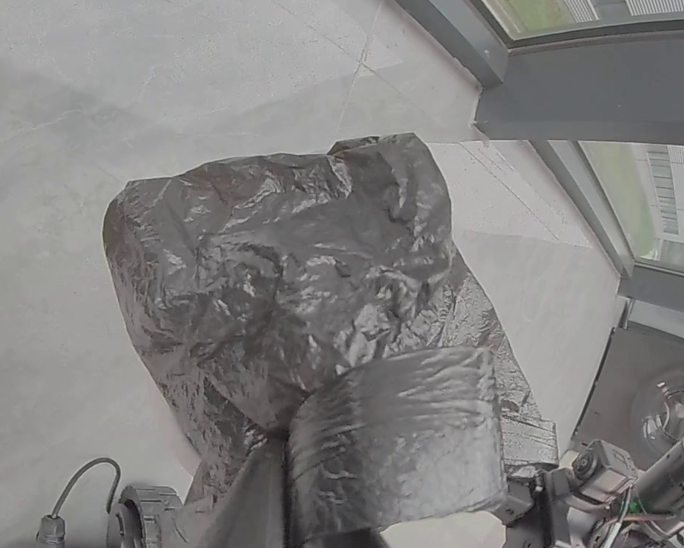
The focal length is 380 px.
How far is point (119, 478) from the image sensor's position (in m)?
0.389

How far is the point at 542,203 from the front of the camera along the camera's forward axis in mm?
872

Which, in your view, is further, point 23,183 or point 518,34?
point 518,34

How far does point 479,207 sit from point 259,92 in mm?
473

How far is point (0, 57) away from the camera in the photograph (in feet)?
0.725

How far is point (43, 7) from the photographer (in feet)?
0.758

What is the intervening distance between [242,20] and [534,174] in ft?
2.348

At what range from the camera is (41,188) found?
27.7 cm

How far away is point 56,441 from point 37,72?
387 millimetres

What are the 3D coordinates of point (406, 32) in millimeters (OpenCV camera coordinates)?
(103, -349, 498)

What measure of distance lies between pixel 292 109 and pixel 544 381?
3.969 ft

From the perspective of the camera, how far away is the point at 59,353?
0.320 metres

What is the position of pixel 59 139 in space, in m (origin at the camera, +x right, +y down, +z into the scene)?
(-0.255, -0.123, 0.277)

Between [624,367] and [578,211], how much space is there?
1127mm

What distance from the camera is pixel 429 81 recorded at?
0.548 m

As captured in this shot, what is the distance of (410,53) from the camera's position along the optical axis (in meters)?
0.512

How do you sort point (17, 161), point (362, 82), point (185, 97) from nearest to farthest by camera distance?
1. point (17, 161)
2. point (185, 97)
3. point (362, 82)

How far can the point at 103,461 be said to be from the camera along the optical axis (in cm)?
36.9

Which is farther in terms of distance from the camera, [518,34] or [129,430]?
[518,34]

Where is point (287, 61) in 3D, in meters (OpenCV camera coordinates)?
(-0.058, -0.245, 0.400)

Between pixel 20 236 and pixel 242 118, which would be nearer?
pixel 20 236

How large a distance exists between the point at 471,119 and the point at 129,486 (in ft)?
2.472

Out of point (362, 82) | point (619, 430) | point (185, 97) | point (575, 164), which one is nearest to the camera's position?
point (185, 97)
